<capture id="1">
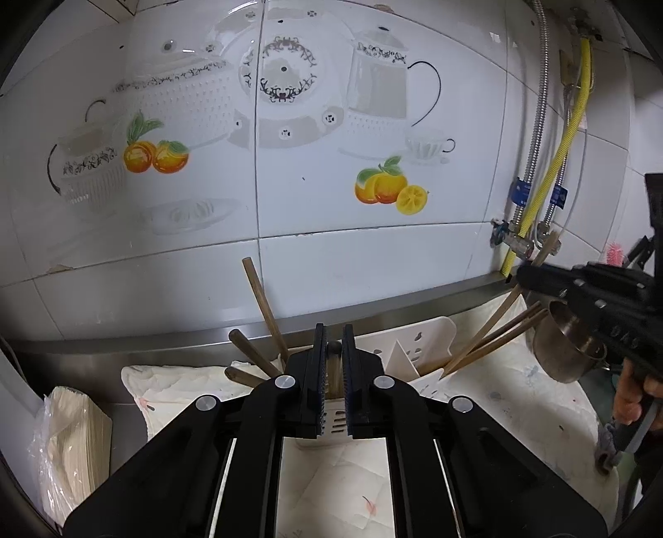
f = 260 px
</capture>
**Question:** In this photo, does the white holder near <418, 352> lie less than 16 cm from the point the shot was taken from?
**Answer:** No

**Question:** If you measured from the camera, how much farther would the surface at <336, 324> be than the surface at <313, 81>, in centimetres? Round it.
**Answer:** About 13 cm.

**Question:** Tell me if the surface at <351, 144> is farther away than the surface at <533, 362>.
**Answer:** No

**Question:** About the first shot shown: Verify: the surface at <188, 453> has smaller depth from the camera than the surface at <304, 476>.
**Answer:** Yes

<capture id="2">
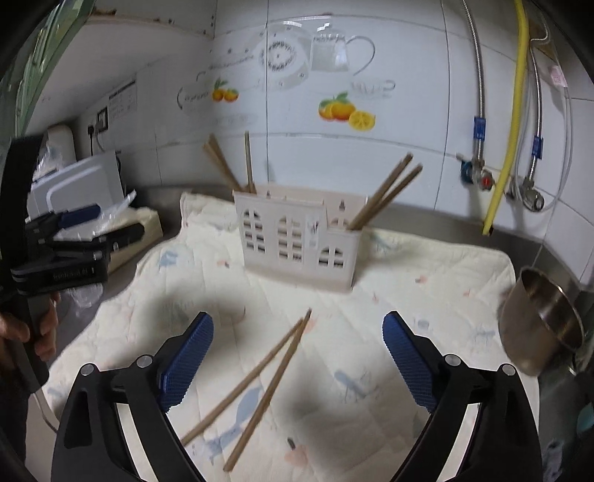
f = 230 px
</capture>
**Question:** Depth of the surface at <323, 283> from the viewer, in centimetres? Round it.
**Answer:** Around 35 cm.

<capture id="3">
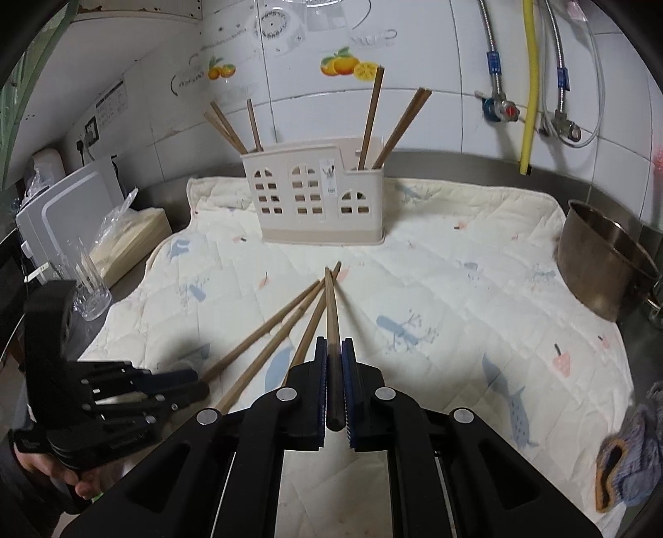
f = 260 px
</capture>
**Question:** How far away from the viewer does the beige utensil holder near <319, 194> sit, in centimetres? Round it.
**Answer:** Approximately 32 cm.

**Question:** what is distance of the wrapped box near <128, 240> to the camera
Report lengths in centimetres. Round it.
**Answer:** I'd estimate 40 cm.

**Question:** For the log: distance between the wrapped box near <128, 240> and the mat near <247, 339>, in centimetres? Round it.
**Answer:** Approximately 41 cm.

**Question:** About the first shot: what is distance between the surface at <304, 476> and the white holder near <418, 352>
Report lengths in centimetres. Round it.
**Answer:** Best guess: 21 cm.

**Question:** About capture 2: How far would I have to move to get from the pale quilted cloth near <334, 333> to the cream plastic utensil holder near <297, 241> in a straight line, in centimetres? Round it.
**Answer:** I'd say 14 cm.

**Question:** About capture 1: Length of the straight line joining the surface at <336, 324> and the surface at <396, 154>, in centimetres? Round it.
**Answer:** 21 cm or so.

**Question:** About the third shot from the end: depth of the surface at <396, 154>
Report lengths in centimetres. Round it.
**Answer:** 25 cm.

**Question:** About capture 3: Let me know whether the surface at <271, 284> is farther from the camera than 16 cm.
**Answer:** Yes

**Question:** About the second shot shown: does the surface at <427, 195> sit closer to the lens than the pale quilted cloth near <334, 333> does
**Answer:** No

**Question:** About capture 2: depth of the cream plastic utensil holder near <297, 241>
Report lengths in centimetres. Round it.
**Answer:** 32 cm from the camera.

